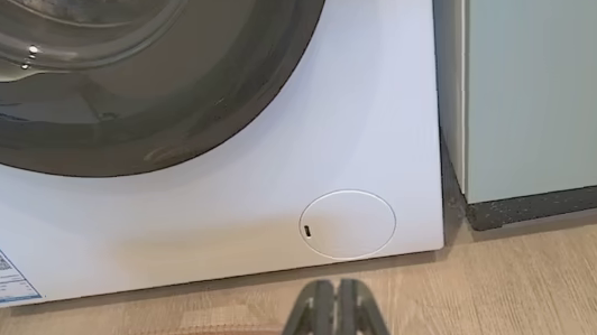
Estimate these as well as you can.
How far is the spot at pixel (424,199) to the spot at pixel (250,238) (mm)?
210
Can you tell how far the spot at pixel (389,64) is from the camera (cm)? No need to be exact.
52
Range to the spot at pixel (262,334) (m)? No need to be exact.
0.47
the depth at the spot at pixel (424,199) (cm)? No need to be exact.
62
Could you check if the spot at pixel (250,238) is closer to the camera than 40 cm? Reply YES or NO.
NO.
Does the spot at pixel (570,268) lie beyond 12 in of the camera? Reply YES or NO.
YES.
